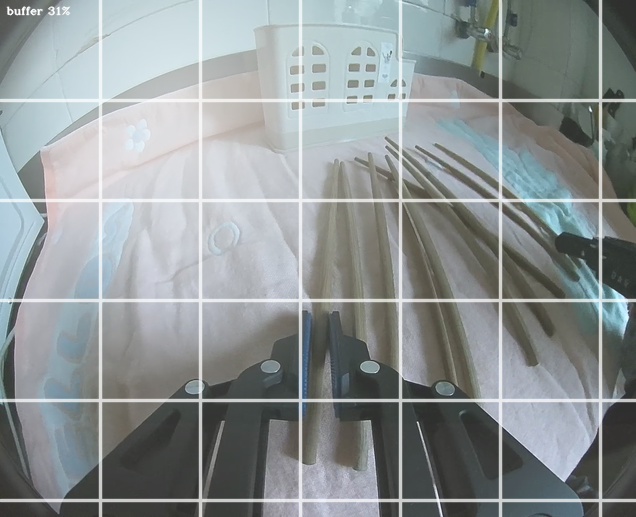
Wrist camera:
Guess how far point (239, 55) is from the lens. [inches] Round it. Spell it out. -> Nine inches
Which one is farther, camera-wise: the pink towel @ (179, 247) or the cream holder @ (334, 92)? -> The cream holder
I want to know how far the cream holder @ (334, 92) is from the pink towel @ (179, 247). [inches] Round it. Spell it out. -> Eight inches
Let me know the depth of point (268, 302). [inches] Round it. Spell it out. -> Five inches
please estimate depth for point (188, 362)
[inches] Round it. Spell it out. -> Four inches
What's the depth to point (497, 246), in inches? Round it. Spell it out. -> Six inches
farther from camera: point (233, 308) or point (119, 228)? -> Point (119, 228)
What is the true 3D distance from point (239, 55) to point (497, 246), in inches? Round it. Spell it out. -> Fifteen inches
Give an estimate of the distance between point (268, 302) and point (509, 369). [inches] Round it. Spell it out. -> Six inches
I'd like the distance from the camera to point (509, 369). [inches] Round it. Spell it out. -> Four inches
